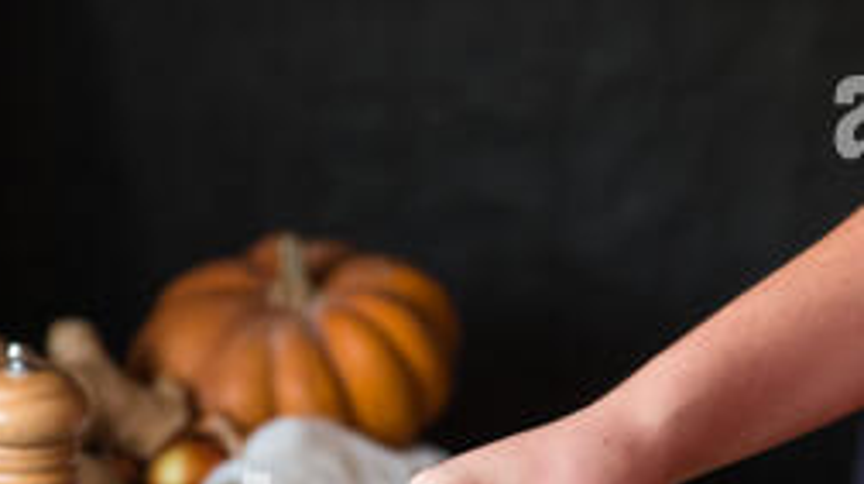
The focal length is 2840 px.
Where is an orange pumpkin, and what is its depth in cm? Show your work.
Position in the image: (306, 338)
Edge pixels: (145, 324), (454, 348)
Apparent size = sqrt((454 - 145)^2 + (348 - 324)^2) = 310 px
True size ≈ 19.2 cm
Depth = focal length * true size / apparent size = 2840 * 19.2 / 310 = 175.9 cm
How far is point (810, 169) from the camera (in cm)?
200.5
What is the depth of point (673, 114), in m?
1.994
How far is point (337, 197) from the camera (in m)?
2.001
